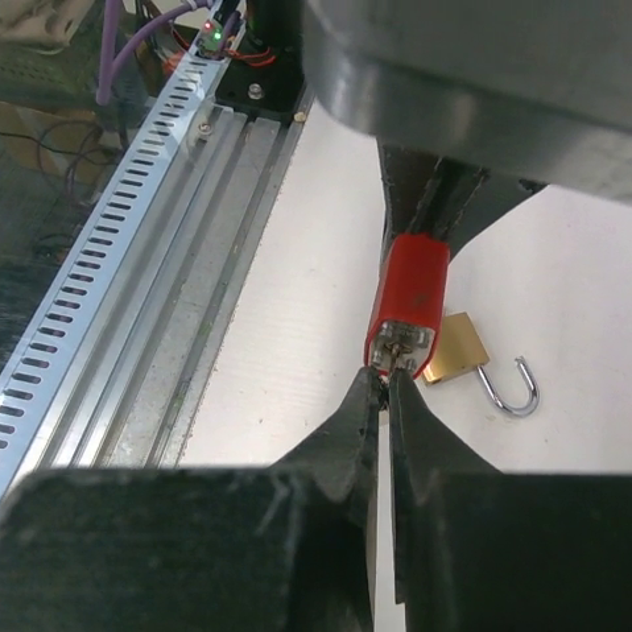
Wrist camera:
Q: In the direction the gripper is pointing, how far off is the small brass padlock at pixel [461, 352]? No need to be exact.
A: Roughly 12 cm
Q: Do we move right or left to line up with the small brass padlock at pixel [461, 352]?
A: Right
